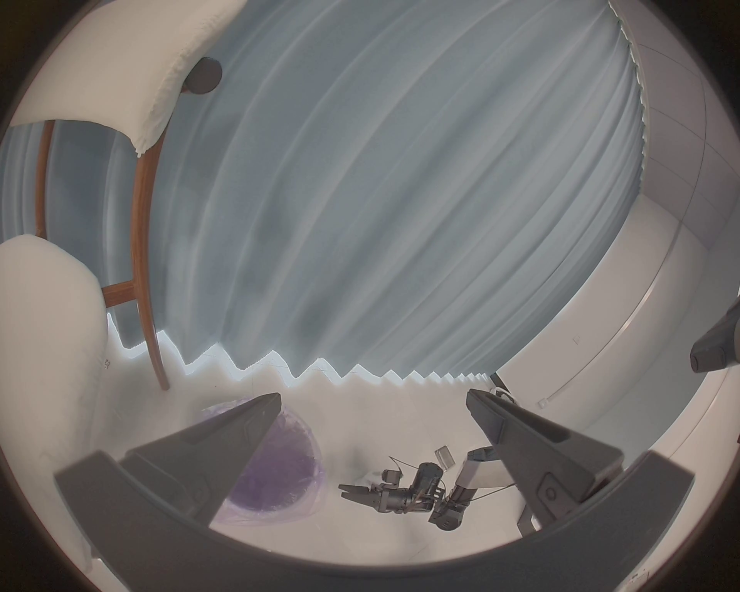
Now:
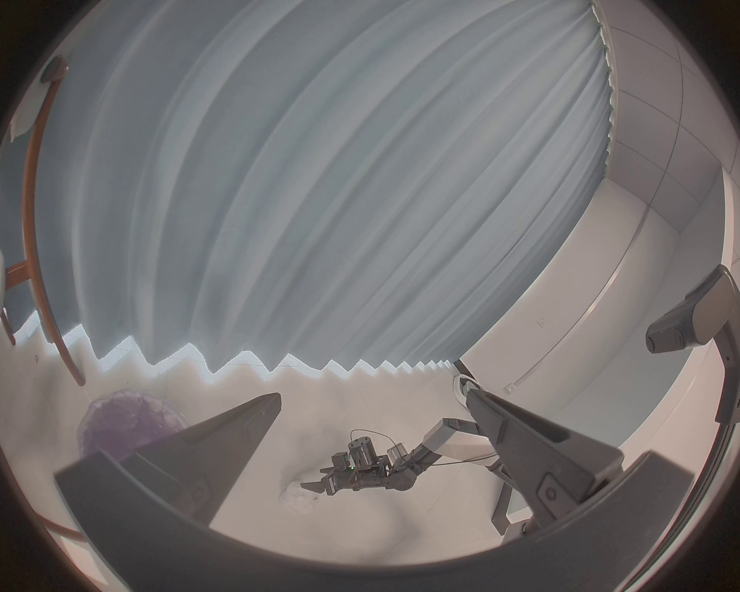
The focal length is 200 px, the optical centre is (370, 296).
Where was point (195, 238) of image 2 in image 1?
[309, 267]
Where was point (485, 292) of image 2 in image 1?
[527, 311]
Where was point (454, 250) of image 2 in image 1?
[506, 276]
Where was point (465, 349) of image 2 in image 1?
[501, 363]
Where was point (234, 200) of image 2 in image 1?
[345, 238]
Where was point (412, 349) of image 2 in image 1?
[458, 362]
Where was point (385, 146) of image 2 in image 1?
[463, 194]
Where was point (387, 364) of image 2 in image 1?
[434, 374]
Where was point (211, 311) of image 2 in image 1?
[302, 325]
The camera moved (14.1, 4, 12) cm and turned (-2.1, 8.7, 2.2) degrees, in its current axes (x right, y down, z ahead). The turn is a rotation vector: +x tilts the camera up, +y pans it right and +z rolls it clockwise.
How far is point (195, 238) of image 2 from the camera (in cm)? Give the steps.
In image 1: (309, 267)
Lens distortion: too large to triangulate
Depth ≈ 32.7 cm
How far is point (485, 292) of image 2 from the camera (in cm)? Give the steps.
In image 1: (527, 311)
Lens distortion: too large to triangulate
Depth ≈ 110.5 cm
